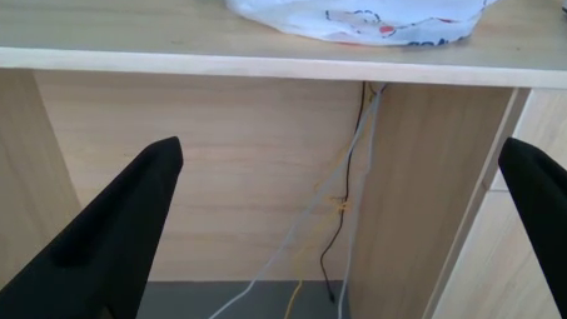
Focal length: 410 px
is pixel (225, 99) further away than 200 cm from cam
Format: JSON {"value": false}
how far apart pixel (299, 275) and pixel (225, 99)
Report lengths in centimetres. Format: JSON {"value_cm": 64.8}
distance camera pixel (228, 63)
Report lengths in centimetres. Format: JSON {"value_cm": 35.3}
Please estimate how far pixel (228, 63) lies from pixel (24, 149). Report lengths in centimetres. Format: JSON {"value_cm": 72.2}
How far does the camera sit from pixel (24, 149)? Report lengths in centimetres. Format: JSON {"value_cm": 88.3}
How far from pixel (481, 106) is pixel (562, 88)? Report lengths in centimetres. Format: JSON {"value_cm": 10.6}
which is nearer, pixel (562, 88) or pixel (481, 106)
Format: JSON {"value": "pixel (562, 88)"}
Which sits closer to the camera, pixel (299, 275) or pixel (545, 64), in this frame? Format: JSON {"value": "pixel (545, 64)"}
